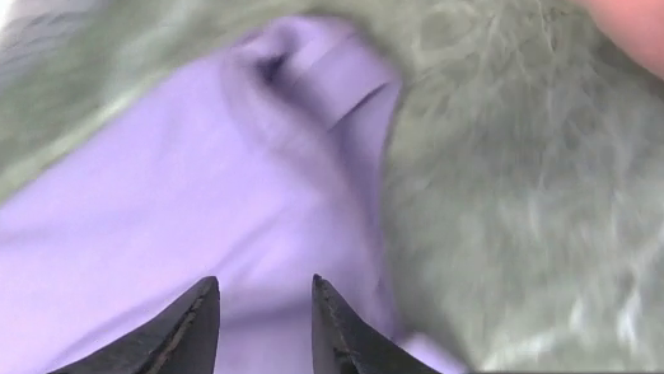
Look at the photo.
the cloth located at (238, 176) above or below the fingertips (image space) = above
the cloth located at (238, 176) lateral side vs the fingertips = left
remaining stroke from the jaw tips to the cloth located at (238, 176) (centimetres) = 6
